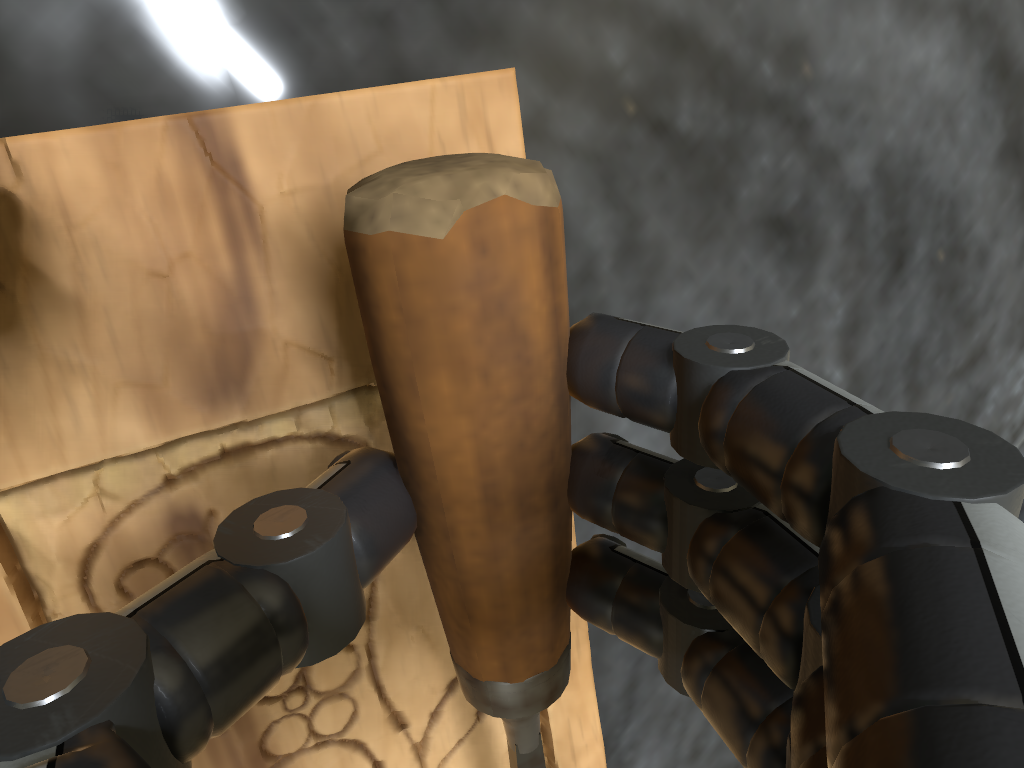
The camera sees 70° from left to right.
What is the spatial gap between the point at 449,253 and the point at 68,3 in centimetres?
10.6

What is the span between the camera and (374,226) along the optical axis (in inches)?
3.91

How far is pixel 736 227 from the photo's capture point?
0.23 meters

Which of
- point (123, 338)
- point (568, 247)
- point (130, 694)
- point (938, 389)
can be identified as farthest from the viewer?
point (938, 389)

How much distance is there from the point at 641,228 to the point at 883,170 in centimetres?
9.8

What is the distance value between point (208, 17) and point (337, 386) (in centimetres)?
8.1

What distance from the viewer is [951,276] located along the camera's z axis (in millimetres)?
277

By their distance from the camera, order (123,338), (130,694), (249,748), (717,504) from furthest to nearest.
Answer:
(249,748)
(123,338)
(717,504)
(130,694)

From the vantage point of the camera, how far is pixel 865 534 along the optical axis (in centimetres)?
6.7

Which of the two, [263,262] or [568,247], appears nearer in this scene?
[263,262]

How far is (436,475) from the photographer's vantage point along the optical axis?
0.380 ft

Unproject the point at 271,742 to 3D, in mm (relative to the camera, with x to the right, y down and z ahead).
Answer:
(-57, 86, 176)

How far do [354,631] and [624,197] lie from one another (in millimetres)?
142

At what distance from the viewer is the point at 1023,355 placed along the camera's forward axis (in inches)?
12.22

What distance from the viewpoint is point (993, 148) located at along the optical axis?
0.27 meters

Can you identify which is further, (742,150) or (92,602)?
(742,150)

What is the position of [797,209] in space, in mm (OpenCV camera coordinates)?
(91, -56, 235)

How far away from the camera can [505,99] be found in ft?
0.51

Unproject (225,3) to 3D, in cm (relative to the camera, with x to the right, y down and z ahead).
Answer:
(-6.0, -7.9, 15.3)

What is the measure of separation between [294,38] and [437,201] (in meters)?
0.09

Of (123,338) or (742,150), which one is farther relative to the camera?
(742,150)

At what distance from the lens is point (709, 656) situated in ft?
0.38

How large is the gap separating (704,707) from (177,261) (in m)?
0.12
